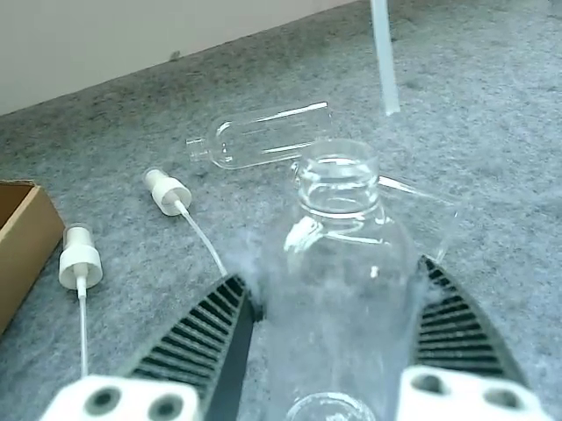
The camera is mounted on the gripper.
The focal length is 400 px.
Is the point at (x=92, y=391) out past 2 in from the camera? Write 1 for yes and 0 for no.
1
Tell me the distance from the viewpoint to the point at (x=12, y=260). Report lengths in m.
0.224
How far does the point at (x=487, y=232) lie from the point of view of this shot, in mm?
257
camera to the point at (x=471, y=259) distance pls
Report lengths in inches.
9.6
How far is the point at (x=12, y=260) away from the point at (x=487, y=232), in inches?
11.3
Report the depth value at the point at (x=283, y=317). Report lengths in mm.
122
